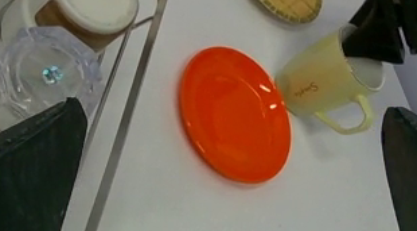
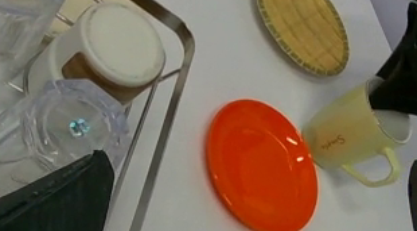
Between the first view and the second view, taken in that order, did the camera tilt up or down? up
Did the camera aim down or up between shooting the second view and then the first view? down
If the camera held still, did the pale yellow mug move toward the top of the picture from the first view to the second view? no
